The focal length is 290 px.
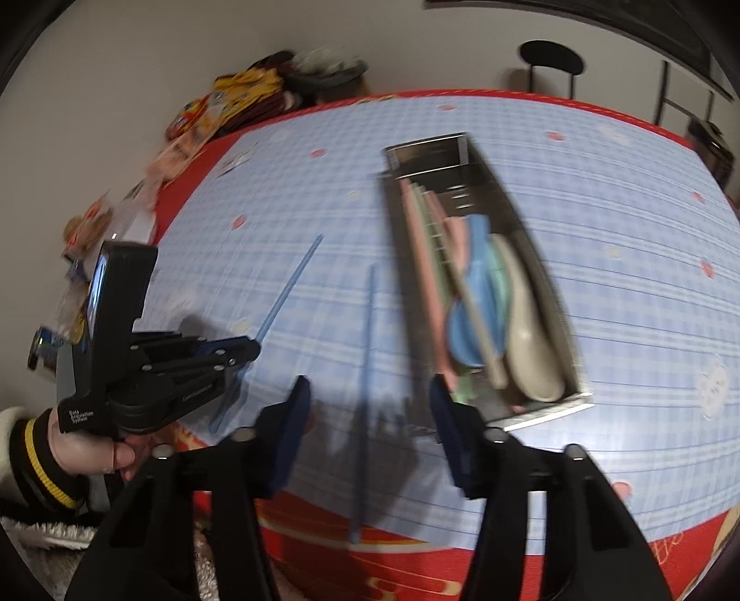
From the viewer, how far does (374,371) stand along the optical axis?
209 millimetres

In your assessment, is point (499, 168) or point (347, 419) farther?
point (499, 168)

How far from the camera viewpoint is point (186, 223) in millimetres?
430

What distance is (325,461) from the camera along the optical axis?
0.612 ft

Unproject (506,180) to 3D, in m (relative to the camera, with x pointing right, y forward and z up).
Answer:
(0.151, 0.262, 0.139)

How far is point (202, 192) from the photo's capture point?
0.474 metres

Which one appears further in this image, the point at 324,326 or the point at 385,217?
the point at 385,217

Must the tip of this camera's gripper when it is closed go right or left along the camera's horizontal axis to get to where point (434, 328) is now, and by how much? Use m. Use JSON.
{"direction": "right", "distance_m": 0.042}

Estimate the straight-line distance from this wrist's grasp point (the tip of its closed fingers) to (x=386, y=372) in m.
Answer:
0.079

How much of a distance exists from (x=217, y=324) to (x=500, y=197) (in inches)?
12.08

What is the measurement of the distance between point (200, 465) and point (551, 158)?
410 millimetres

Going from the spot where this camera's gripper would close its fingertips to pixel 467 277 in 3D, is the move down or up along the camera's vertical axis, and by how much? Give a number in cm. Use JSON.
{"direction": "up", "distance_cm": 5.8}

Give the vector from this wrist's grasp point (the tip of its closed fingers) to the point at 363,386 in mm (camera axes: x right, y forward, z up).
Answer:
(-5, 77, -22)

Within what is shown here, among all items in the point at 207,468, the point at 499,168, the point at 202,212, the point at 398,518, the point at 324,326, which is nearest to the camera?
the point at 207,468

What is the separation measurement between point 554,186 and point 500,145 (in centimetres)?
9.7

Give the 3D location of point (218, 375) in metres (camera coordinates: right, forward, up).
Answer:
(-0.100, 0.167, -0.045)

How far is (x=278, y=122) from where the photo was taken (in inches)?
21.05

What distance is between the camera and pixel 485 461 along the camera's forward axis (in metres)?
0.070

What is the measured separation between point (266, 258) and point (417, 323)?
189 mm

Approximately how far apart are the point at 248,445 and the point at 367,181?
0.315 m

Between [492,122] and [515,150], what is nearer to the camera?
[515,150]

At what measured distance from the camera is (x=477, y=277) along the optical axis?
0.634 ft

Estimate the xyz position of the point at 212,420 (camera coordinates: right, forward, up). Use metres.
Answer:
(-0.150, 0.228, -0.108)

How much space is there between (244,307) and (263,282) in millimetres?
34

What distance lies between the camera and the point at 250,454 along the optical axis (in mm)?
71

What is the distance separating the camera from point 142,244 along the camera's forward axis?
0.368ft

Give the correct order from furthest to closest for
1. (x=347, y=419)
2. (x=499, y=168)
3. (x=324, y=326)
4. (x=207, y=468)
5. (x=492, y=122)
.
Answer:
(x=492, y=122)
(x=499, y=168)
(x=324, y=326)
(x=347, y=419)
(x=207, y=468)
